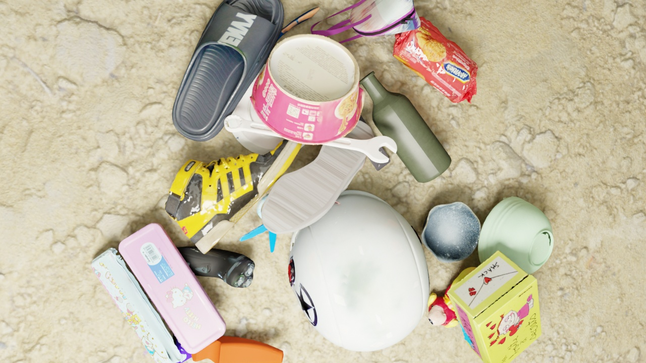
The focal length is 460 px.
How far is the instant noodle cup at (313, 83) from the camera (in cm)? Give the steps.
Edges: (250, 97), (363, 97)
Actual size parallel to the image plane ≈ 17.3 cm
Size in the image = 363 - 250 = 113 px
Depth = focal length * actual size / size in the image = 460 * 17.3 / 113 = 70.4 cm
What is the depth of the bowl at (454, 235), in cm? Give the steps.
Edges: (451, 203), (451, 262)
Actual size parallel to the image plane ≈ 10.7 cm
Size in the image = 262 - 203 = 59 px
Depth = focal length * actual size / size in the image = 460 * 10.7 / 59 = 83.4 cm
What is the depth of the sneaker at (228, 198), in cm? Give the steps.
Edges: (299, 144), (197, 248)
Actual size parallel to the image plane ≈ 23.4 cm
Size in the image = sqrt((299 - 197)^2 + (248 - 144)^2) = 146 px
Depth = focal length * actual size / size in the image = 460 * 23.4 / 146 = 73.7 cm
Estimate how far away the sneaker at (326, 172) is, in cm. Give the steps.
Edges: (261, 220), (374, 135)
Actual size parallel to the image plane ≈ 22.8 cm
Size in the image = sqrt((374 - 261)^2 + (220 - 135)^2) = 141 px
Depth = focal length * actual size / size in the image = 460 * 22.8 / 141 = 74.4 cm
